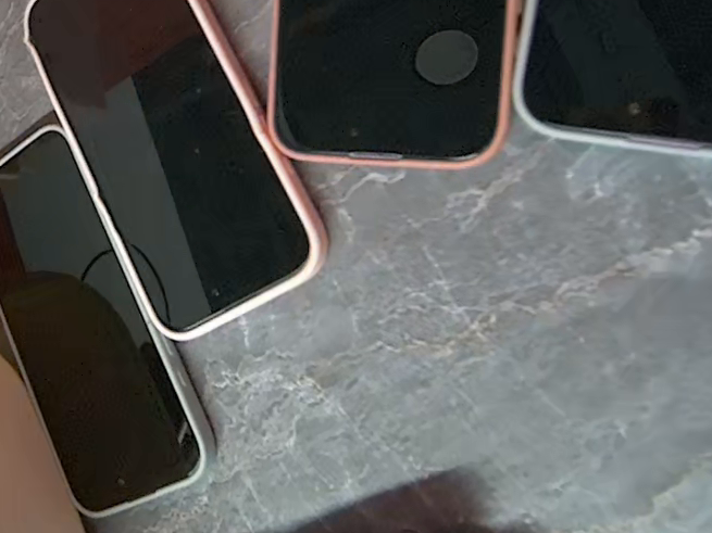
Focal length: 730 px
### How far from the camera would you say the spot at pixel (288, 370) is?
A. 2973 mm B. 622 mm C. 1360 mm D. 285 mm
D. 285 mm

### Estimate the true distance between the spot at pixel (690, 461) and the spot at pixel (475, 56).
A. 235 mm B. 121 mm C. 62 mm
B. 121 mm

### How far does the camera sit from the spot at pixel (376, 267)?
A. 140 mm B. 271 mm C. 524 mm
B. 271 mm

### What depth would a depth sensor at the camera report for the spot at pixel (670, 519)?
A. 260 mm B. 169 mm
A. 260 mm

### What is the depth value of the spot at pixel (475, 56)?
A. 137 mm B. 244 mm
B. 244 mm

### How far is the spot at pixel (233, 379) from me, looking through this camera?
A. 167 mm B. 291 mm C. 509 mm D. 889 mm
B. 291 mm

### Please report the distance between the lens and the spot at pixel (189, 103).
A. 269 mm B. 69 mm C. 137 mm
A. 269 mm

